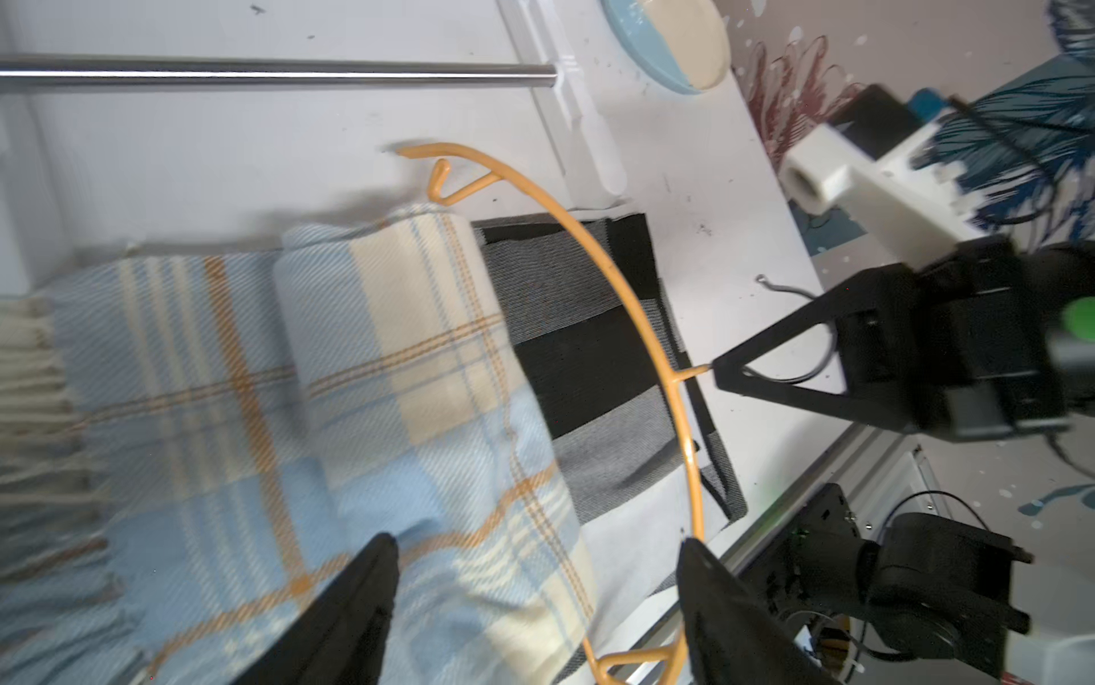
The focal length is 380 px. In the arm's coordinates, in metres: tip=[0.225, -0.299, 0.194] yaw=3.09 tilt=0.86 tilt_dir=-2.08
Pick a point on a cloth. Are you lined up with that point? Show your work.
Cloth: pixel (298, 401)
Spot straight below the gripper: (434, 499)
Gap right in the picture ≈ -0.071 m
Gap up in the picture ≈ 0.048 m
Picture right, in the arm's axes = (cos(yaw), sin(yaw)) = (cos(3.09), sin(3.09)) = (-0.999, 0.052)
Picture up, in the arm's axes = (-sin(yaw), cos(yaw)) = (-0.052, -0.999)
Move = gap right × picture right + gap up × picture up = -0.071 × (-0.999, 0.052) + 0.048 × (-0.052, -0.999) = (0.068, -0.052) m
Goal = tip + move = (0.225, -0.299) + (0.068, -0.052) = (0.293, -0.351) m
Length of the move = √(0.068² + (-0.052)²) = 0.086 m
Lined up (within 0.02 m)? 0.086 ≥ 0.02, so no
